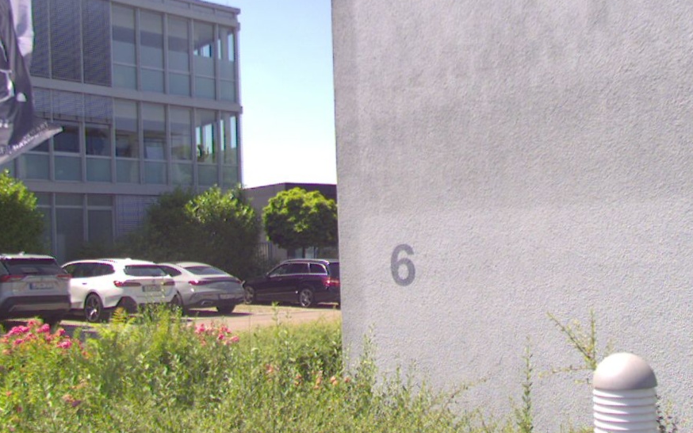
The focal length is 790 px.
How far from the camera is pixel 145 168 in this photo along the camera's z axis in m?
31.9

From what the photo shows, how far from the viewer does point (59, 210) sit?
29179 millimetres

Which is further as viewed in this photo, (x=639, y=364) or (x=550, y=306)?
(x=550, y=306)

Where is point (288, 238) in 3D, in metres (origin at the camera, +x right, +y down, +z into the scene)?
(-2.67, 0.98, 36.66)

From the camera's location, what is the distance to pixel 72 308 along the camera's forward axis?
64.8 ft

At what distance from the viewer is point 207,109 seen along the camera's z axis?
3360 centimetres

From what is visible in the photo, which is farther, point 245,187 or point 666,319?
point 245,187

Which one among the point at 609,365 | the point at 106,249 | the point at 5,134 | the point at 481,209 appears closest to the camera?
the point at 5,134

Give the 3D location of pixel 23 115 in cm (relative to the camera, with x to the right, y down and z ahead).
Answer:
(-237, -72, 597)

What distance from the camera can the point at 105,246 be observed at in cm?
2690

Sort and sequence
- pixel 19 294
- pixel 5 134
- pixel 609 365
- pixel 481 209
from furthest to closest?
pixel 19 294 > pixel 481 209 > pixel 609 365 > pixel 5 134

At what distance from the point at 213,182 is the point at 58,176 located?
6534 mm

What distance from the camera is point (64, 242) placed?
29318 mm

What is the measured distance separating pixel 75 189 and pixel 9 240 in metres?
6.19

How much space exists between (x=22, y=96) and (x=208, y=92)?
2853cm

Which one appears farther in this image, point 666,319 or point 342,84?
point 342,84

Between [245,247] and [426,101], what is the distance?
900 inches

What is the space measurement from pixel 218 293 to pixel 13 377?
12.5 metres

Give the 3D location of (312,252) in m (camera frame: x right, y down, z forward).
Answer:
(-1.53, 1.64, 36.54)

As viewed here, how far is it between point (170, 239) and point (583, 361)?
2356 cm

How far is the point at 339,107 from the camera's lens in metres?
8.13

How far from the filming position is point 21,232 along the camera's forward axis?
23750 mm

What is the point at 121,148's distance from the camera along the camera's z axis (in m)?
36.5
